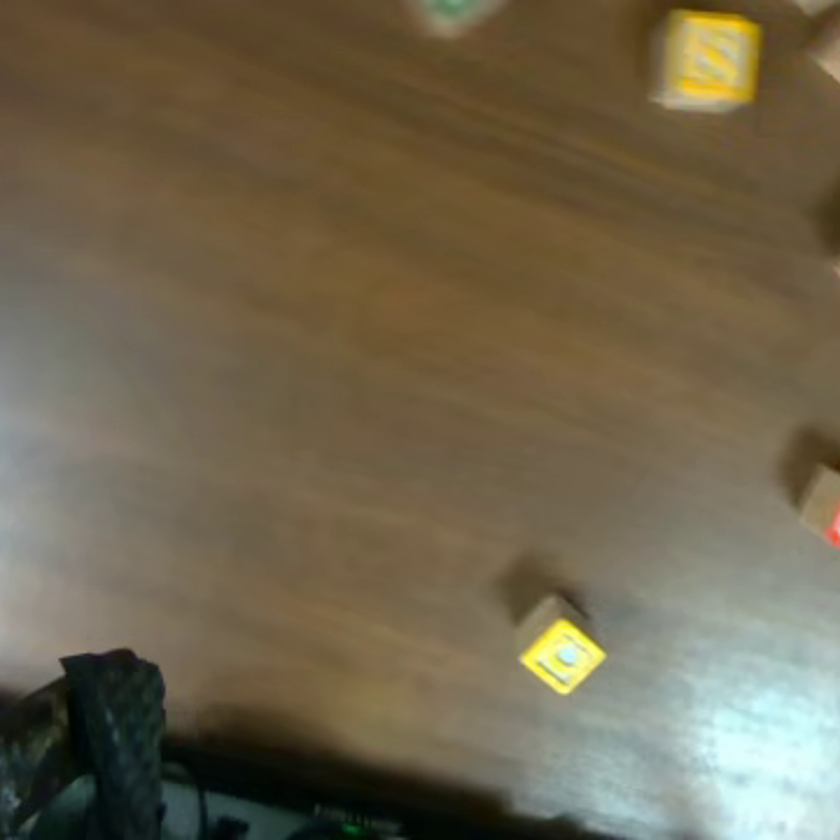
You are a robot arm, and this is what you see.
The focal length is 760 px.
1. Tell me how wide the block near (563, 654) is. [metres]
0.043m.
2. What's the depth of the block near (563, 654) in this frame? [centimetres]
36.4cm.
